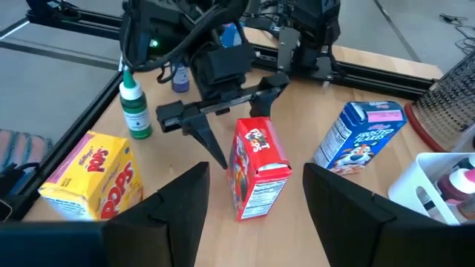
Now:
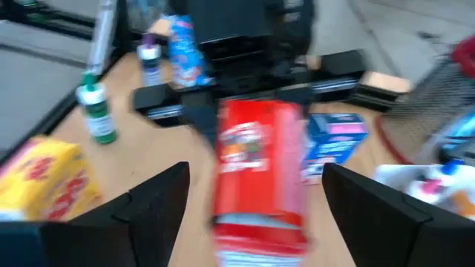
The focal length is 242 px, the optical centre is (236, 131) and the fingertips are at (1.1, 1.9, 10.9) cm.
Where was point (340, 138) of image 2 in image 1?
[378, 126]
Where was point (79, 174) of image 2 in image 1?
[127, 167]
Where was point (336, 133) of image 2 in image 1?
[375, 121]
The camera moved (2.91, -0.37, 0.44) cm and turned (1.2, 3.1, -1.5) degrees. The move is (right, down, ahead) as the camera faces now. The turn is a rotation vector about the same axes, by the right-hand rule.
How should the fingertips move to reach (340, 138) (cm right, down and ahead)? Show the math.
Match in image 1: (378, 126)
Lens distortion: small
Without the rotation = (378, 126) rotated by (-1.2, -3.1, 1.5) degrees = (361, 135)
Disparity in x = 361 - 340 = 21 px
Pixels from centre = 361 - 236 = 125 px
Depth = (focal length * move right - pixels from centre * move ahead) / disparity = (242 * 2.91 - 125 * 0.44) / 21 = (704.22 - 55) / 21 = 649.22 / 21 = 30.9 cm
Right of the camera = (x - centre x) * depth / focal length = (340 - 236) * 30.9 / 242 = 13.3 cm
Down from the camera = (y - centre y) * depth / focal length = (138 - 131) * 30.9 / 242 = 0.9 cm
From the fingertips = (right, down, depth) - fingertips = (13.3, 0.9, 30.9) - (1.1, 1.9, 10.9) = (12.2, -1.0, 20.0) cm
Is that point where the fingertips would close? no
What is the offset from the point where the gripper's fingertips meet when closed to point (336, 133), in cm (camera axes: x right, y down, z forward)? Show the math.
Match in image 1: (375, 121)
Lens distortion: small
Without the rotation = (375, 121) rotated by (-1.2, -3.1, 1.5) degrees = (358, 130)
Disparity in x = 358 - 336 = 22 px
Pixels from centre = 358 - 236 = 122 px
Depth = (focal length * move right - pixels from centre * move ahead) / disparity = (242 * 2.91 - 122 * 0.44) / 22 = (704.22 - 53.68) / 22 = 650.54 / 22 = 29.6 cm
Right of the camera = (x - centre x) * depth / focal length = (336 - 236) * 29.6 / 242 = 12.2 cm
Down from the camera = (y - centre y) * depth / focal length = (133 - 131) * 29.6 / 242 = 0.2 cm
From the fingertips = (right, down, depth) - fingertips = (12.2, 0.2, 29.6) - (1.1, 1.9, 10.9) = (11.1, -1.7, 18.7) cm
Is that point where the fingertips would close? no
